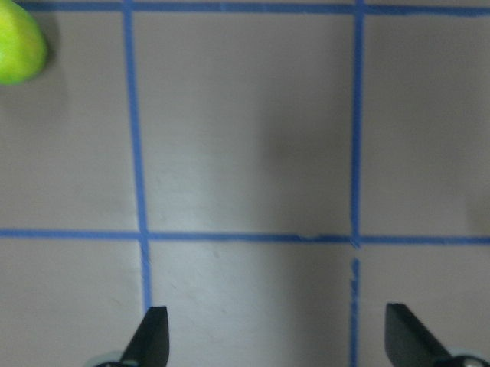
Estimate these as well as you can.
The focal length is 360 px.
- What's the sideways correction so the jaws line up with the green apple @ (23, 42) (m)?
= left by 0.216
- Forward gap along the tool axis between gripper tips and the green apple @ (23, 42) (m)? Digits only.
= 0.178
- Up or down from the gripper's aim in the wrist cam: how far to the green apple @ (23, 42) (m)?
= up by 0.168
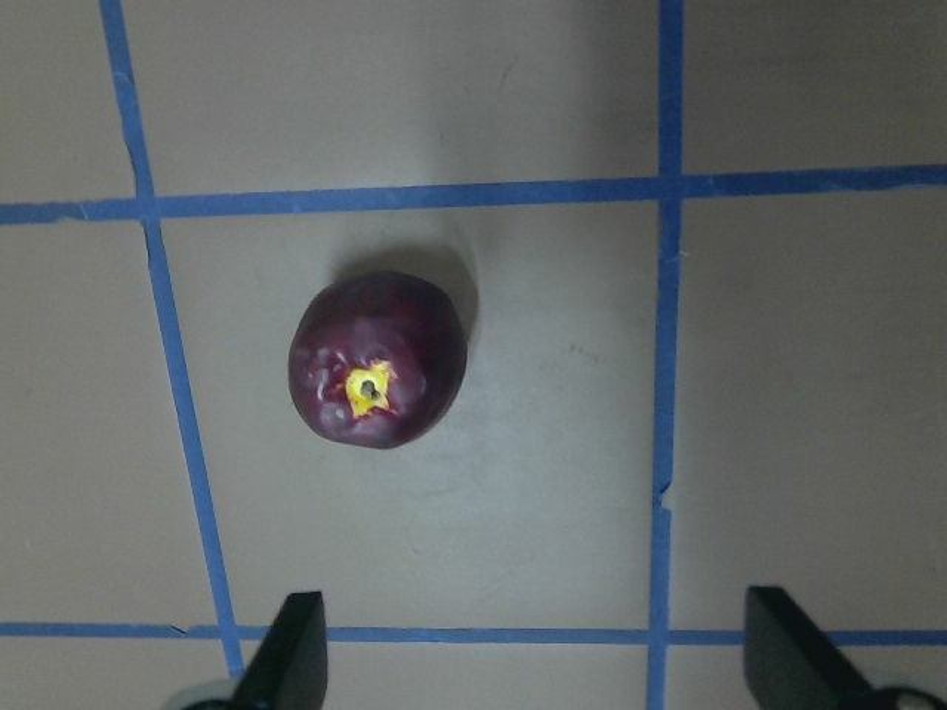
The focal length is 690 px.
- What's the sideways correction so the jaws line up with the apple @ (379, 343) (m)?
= left by 0.050
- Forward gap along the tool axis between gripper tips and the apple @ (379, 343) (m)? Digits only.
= 0.104
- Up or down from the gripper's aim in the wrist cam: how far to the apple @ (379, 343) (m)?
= up by 0.051
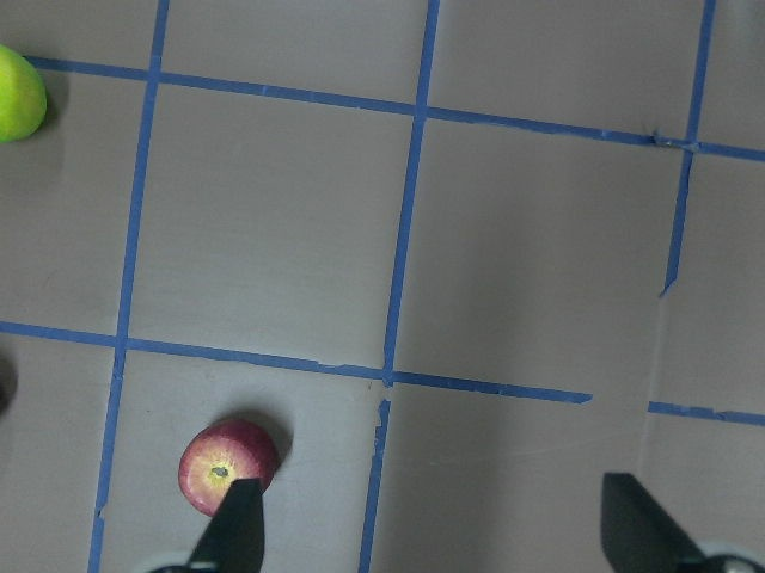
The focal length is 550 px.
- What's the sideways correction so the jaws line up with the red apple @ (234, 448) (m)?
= left by 0.133
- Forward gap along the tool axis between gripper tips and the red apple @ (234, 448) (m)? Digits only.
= 0.266
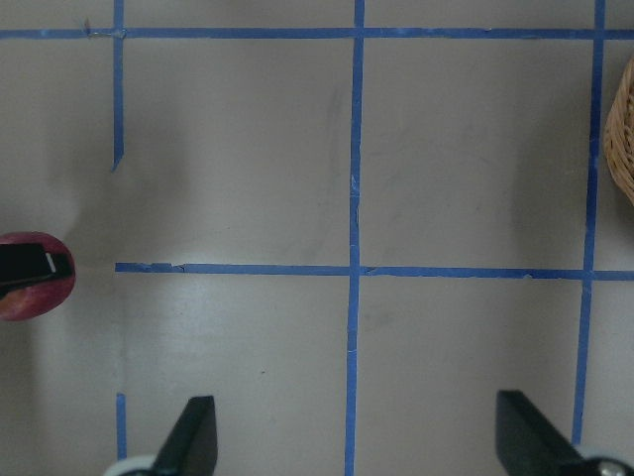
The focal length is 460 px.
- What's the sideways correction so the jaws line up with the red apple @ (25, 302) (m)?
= left by 0.253
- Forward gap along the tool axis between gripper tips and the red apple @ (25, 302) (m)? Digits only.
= 0.214
